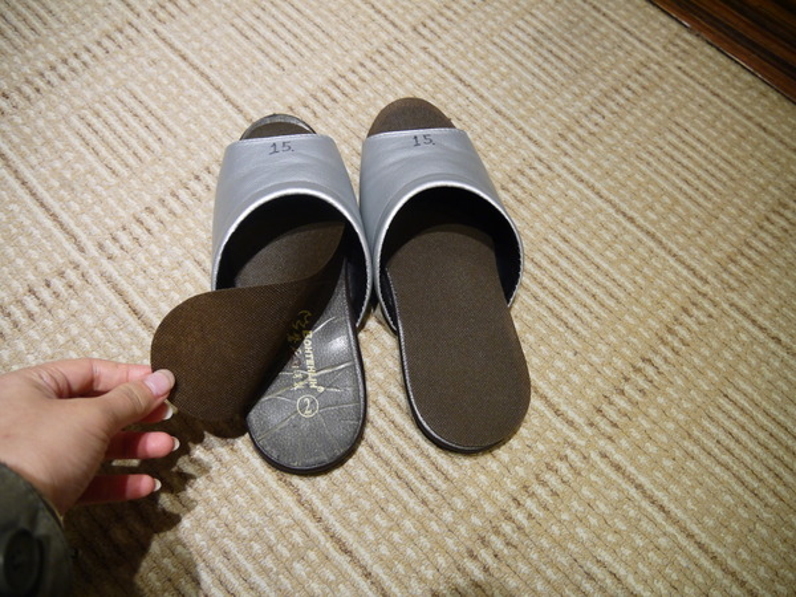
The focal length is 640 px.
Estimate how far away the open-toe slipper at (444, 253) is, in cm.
45.1
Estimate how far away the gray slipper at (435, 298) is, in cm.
45.1
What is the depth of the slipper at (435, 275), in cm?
45.1
